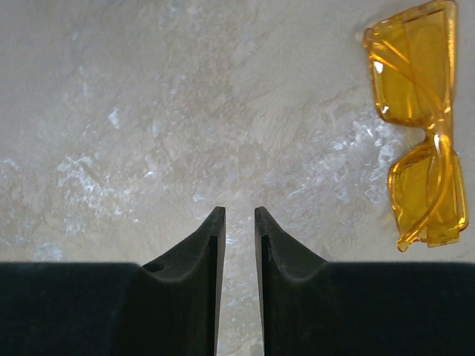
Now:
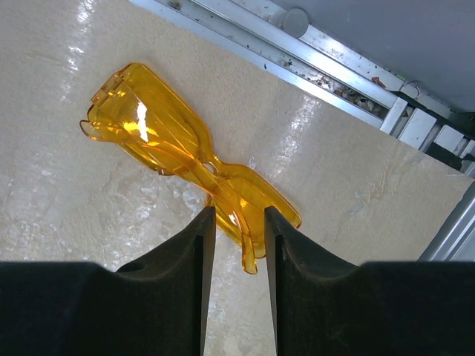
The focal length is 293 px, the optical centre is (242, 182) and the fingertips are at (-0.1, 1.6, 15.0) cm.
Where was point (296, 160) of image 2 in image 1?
out of view
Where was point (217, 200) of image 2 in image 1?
[414, 169]
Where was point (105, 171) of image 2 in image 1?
[337, 88]
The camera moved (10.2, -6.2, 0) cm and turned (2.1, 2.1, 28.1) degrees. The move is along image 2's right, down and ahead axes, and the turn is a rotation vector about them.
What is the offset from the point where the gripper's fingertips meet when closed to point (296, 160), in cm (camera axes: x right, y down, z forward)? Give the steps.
In image 1: out of view, so can't triangulate
Depth ≈ 19.3 cm
Right of the camera = (x - centre x) * depth / focal length = (296 - 242) * 19.3 / 293 = 3.6 cm
Down from the camera = (y - centre y) * depth / focal length = (160 - 182) * 19.3 / 293 = -1.4 cm
From the fingertips = (right, down, depth) - fingertips = (3.6, -1.4, 19.3) - (-0.1, 1.6, 15.0) = (3.7, -3.0, 4.3) cm
If I closed now, would that point be between the fingertips? no
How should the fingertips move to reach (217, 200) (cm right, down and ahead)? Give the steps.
In image 1: (414, 169)
Lens distortion: small
Without the rotation = (414, 169) rotated by (-2.1, -2.1, -28.1) degrees = (376, 105)
Disparity in x = 376 - 217 = 159 px
Pixels from centre = 376 - 242 = 134 px
Depth = (focal length * move right - pixels from centre * move ahead) / disparity = (293 * 10.2 - 134 * 0) / 159 = (2988.6 - 0) / 159 = 2988.6 / 159 = 18.8 cm
Right of the camera = (x - centre x) * depth / focal length = (217 - 242) * 18.8 / 293 = -1.6 cm
Down from the camera = (y - centre y) * depth / focal length = (200 - 182) * 18.8 / 293 = 1.2 cm
From the fingertips = (right, down, depth) - fingertips = (-1.6, 1.2, 18.8) - (-0.1, 1.6, 15.0) = (-1.5, -0.4, 3.8) cm
If I closed now, would that point be between the fingertips? no
